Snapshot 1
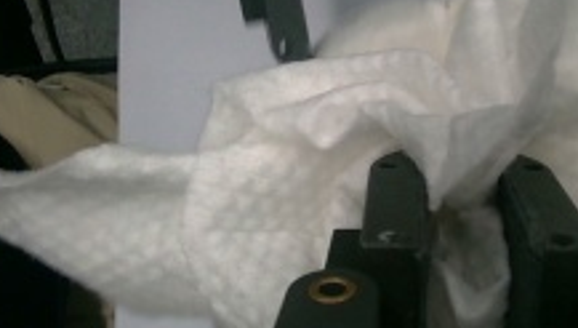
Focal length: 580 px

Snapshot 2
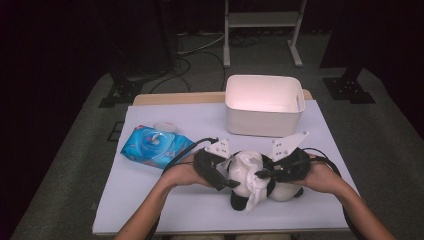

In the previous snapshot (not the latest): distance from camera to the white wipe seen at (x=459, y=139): 9.0 centimetres
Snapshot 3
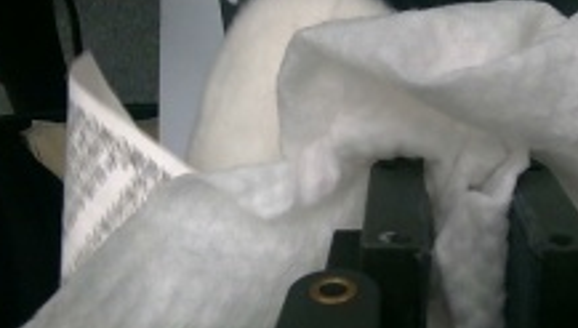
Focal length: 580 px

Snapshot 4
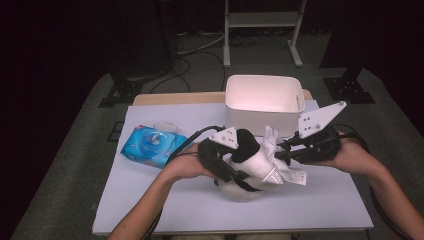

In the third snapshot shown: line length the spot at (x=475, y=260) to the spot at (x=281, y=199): 3.3 centimetres
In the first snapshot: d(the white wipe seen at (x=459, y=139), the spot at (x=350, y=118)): 2.1 centimetres
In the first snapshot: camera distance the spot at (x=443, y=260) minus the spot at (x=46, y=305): -23.9 centimetres
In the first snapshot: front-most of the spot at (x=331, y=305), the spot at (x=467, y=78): the spot at (x=331, y=305)
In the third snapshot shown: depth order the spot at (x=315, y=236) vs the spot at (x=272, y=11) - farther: the spot at (x=272, y=11)
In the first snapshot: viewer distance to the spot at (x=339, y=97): 10.4 centimetres
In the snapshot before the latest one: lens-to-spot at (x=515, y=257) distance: 7.9 centimetres
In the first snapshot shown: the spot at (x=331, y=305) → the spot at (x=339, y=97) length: 4.7 centimetres
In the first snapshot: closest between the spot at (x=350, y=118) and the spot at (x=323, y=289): the spot at (x=323, y=289)
